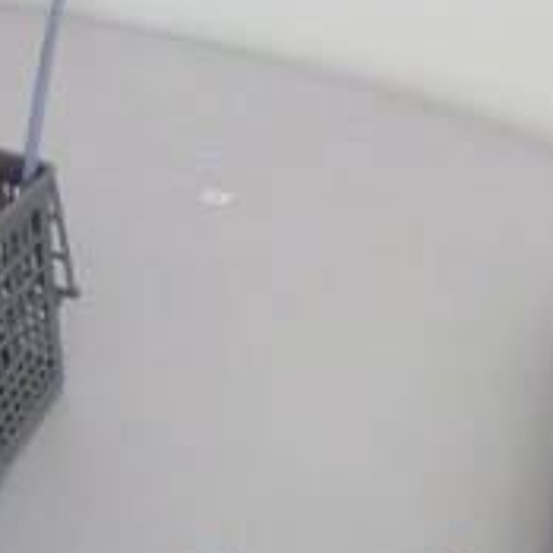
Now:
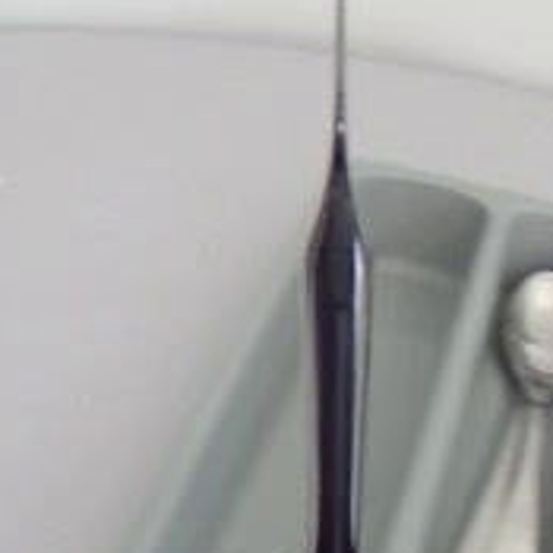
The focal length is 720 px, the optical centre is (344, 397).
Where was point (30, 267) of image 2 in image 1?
[300, 301]
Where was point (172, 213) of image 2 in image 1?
[435, 272]
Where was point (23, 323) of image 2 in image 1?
[319, 363]
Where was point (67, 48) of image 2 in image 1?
[238, 70]
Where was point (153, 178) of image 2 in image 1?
[400, 231]
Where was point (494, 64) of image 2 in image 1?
out of view
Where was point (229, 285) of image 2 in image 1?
[519, 357]
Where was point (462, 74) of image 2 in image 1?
out of view
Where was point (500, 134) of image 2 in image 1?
out of view
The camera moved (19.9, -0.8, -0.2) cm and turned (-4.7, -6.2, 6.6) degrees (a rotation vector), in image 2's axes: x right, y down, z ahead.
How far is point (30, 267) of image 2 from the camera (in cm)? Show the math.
Match in image 1: (300, 301)
Lens distortion: too large to triangulate
Depth: about 39.8 cm
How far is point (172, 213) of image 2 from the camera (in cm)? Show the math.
Match in image 1: (435, 272)
Lens distortion: too large to triangulate
Depth: about 42.8 cm
